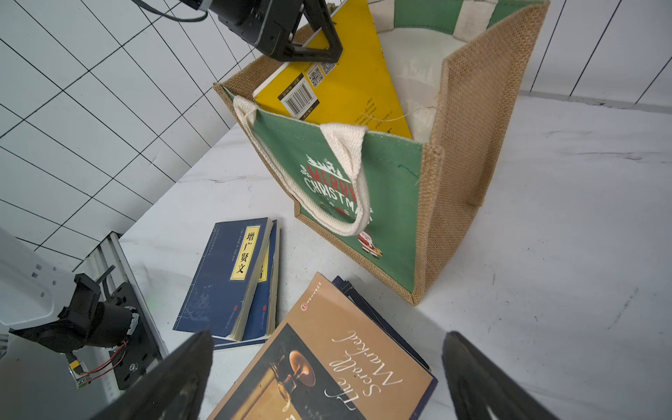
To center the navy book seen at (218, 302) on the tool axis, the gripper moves 17.1 cm left and 19.6 cm down.
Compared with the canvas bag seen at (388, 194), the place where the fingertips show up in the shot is lower.
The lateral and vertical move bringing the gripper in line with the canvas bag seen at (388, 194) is 5.0 cm right and 1.2 cm up.
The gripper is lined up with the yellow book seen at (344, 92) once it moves 1.9 cm right and 7.9 cm up.
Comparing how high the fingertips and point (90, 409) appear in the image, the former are higher.
